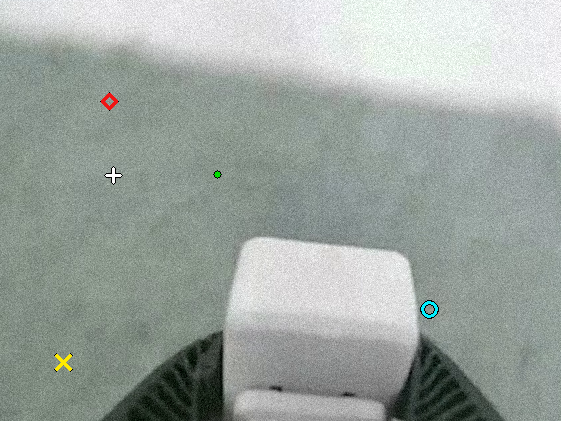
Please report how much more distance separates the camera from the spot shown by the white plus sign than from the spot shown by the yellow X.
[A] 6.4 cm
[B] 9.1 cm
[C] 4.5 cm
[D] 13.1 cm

[C] 4.5 cm

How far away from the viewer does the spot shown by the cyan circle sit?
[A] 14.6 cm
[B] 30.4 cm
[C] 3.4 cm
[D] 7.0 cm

[B] 30.4 cm

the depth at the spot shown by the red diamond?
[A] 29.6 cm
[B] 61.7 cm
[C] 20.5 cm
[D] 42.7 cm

[A] 29.6 cm

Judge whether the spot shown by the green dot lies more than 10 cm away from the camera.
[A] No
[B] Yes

[B] Yes

